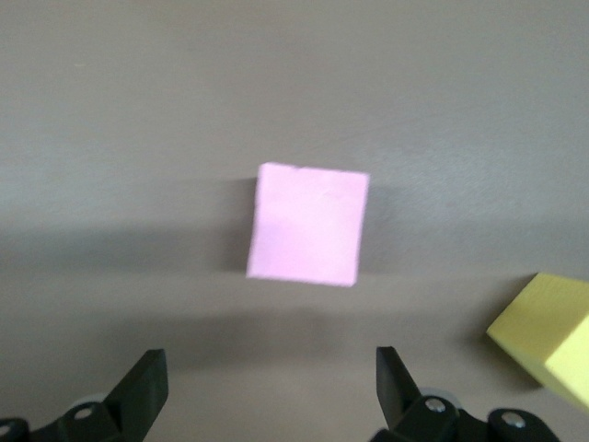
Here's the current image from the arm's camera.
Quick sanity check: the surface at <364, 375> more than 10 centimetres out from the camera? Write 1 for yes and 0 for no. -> 1
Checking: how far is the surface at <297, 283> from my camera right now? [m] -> 0.257
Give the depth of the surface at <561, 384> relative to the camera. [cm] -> 20.5
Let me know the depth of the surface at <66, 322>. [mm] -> 252
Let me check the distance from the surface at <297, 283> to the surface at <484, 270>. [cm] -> 13.8
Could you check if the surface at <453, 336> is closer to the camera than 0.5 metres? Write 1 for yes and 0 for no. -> 1
